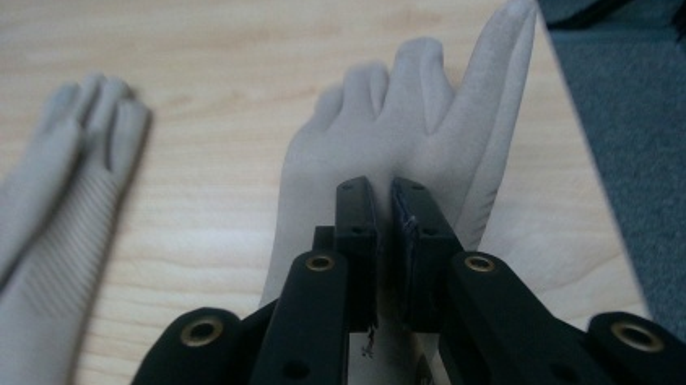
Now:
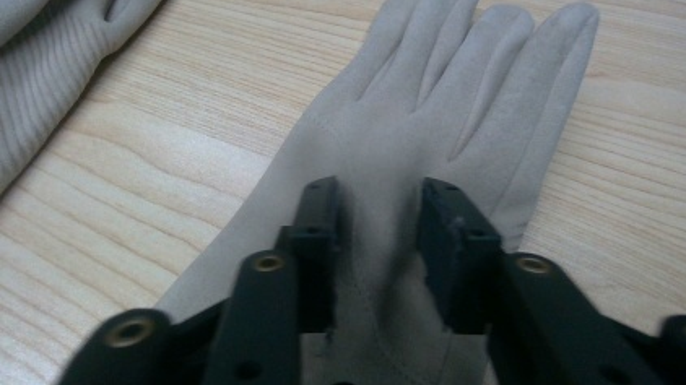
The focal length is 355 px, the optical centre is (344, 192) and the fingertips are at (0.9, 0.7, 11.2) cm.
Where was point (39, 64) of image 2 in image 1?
[75, 222]
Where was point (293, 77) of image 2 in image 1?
[261, 160]
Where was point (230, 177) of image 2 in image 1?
[241, 254]
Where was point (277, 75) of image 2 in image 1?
[248, 164]
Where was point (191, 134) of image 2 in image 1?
[201, 232]
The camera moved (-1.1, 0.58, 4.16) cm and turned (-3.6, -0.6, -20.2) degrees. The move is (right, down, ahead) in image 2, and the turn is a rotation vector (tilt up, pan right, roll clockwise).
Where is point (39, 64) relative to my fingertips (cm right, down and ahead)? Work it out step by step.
In image 1: (75, 222)
Lens distortion: small
With the camera's turn undone = (75, 222) rotated by (3.6, 0.6, 20.2) degrees = (89, 106)
Shift in x = 89 − 39 = 50 px
Pixels from centre = 89 − 344 = -255 px
Depth = (focal length × move right − pixels from centre × move ahead) / shift = (355 × (-1.1) − (-255) × 4.16) / 50 = (-390.5 − (-1060.8)) / 50 = 670.3 / 50 = 13.4 cm
Right of the camera = (x − centre x) × depth / focal length = (39 − 344) × 13.4 / 355 = -11.5 cm
Down from the camera = (y − centre y) × depth / focal length = (64 − 192) × 13.4 / 355 = -4.8 cm
Offset = (right, down, depth) − fingertips = (-11.5, -4.8, 13.4) − (0.9, 0.7, 11.2) = (-12.4, -5.5, 2.2) cm
Is that point where the fingertips would close? no
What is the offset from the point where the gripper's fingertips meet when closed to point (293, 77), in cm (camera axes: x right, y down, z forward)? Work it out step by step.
In image 1: (261, 160)
Lens distortion: small
With the camera's turn undone = (261, 160) rotated by (3.6, 0.6, 20.2) degrees = (284, 112)
Shift in y = 112 − 77 = 35 px
Pixels from centre = 112 − 192 = -80 px
Depth = (focal length × move down − pixels from centre × move ahead) / shift = (355 × 0.58 − (-80) × 4.16) / 35 = (205.9 − (-332.8)) / 35 = 538.7 / 35 = 15.4 cm
Right of the camera = (x − centre x) × depth / focal length = (293 − 344) × 15.4 / 355 = -2.2 cm
Down from the camera = (y − centre y) × depth / focal length = (77 − 192) × 15.4 / 355 = -5.0 cm
Offset = (right, down, depth) − fingertips = (-2.2, -5.0, 15.4) − (0.9, 0.7, 11.2) = (-3.1, -5.7, 4.2) cm
Is that point where the fingertips would close? no
